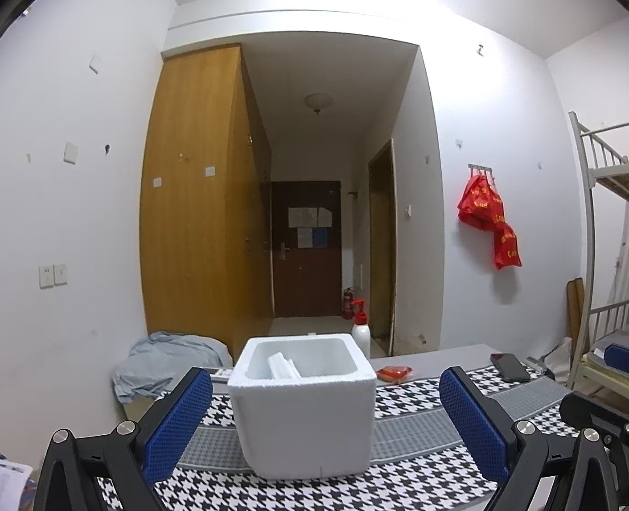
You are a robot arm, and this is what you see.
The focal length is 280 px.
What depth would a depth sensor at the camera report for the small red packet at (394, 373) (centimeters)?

I'd say 56.9cm.

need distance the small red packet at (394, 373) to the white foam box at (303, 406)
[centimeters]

36.6cm or so.

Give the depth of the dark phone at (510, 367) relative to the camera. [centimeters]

Its depth is about 52.2cm.

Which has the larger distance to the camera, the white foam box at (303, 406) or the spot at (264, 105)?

The spot at (264, 105) is more distant.

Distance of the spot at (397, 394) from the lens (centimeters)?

50.6cm or so.

